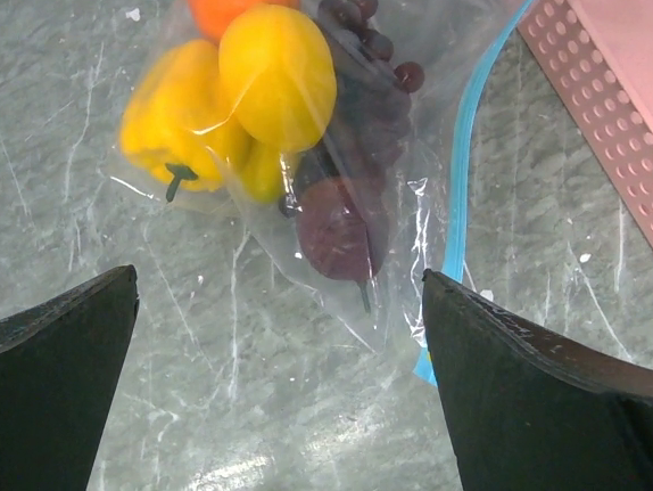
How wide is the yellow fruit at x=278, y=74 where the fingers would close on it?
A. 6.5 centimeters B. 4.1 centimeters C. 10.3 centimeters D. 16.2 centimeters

A

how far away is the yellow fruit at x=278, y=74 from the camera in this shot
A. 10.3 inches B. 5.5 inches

A

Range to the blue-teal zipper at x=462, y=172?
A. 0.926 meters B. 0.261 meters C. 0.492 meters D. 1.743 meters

B

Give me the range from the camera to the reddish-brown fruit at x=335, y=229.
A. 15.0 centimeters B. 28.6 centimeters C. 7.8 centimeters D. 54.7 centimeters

B

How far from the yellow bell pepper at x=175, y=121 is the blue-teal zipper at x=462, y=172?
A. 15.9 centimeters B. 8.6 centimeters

A

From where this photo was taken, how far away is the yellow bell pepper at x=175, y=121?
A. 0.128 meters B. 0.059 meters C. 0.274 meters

C

